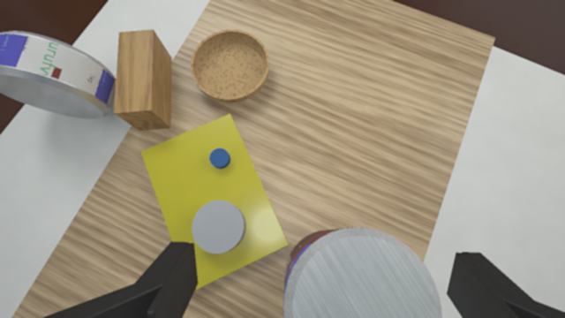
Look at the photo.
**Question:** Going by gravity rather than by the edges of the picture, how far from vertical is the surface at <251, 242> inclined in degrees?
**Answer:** 90

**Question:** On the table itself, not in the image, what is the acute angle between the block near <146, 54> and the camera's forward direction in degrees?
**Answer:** 3

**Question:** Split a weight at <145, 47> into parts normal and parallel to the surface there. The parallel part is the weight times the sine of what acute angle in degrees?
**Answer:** 0

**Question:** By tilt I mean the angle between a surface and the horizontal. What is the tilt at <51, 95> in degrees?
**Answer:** 90

